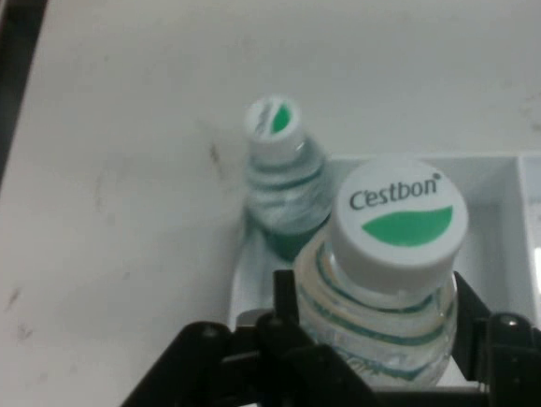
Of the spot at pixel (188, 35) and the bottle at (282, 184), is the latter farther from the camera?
No

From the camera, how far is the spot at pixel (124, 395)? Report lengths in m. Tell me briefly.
The spot at pixel (124, 395) appears at a camera distance of 0.454 m.

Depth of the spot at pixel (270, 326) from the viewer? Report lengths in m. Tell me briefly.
Along the camera's viewing axis, the spot at pixel (270, 326) is 0.132 m out.

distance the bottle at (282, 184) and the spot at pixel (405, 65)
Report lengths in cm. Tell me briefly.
The straight-line distance between the bottle at (282, 184) and the spot at pixel (405, 65) is 27.8 cm.

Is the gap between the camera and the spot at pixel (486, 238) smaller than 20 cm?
No

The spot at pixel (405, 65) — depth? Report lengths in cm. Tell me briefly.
Seen from the camera, the spot at pixel (405, 65) lies at a depth of 54.2 cm.

